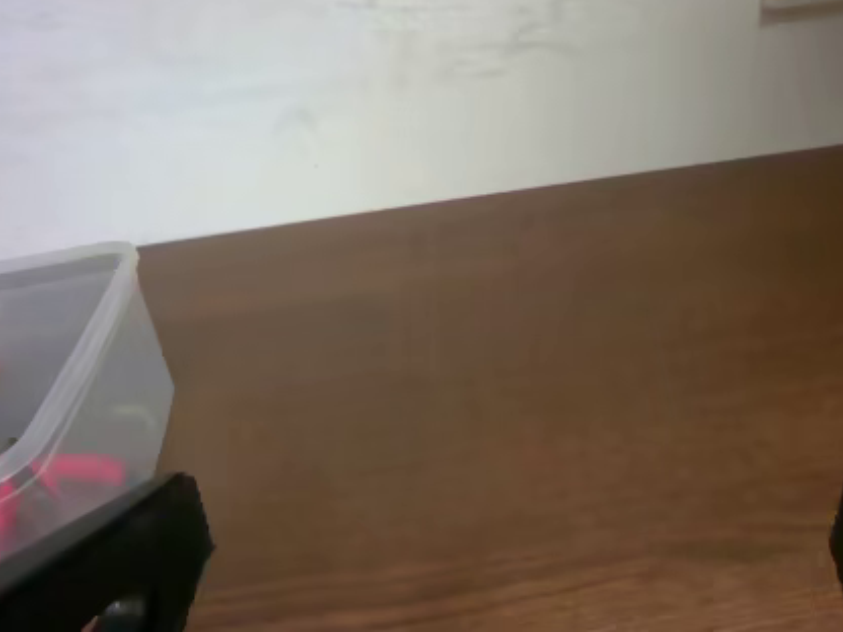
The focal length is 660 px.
jaw tips to the container at (21, 381) forward along the gripper's pointing direction (millimeters):
247
sideways alignment to the container at (21, 381) (millimeters):
292 left
